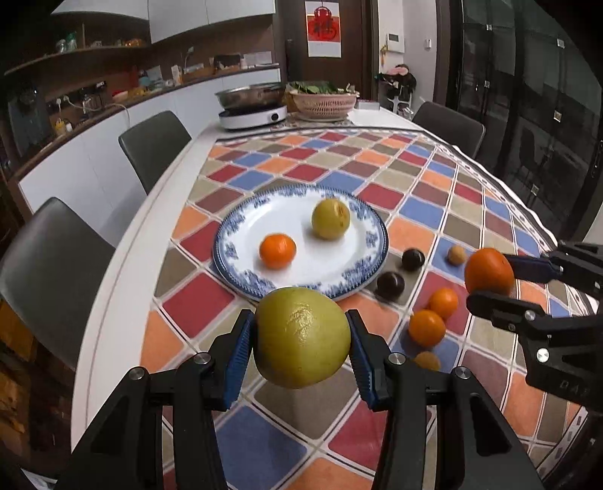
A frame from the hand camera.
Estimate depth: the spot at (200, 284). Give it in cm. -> Its depth is about 25.4 centimeters.
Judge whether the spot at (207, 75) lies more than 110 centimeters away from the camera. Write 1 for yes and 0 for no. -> 1
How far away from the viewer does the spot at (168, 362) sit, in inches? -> I'd estimate 7.4 inches.
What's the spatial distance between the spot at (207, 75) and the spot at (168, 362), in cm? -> My estimate is 209.5 centimeters.
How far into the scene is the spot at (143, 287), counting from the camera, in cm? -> 25.3 centimeters.
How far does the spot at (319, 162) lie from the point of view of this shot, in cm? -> 45.6 centimeters.
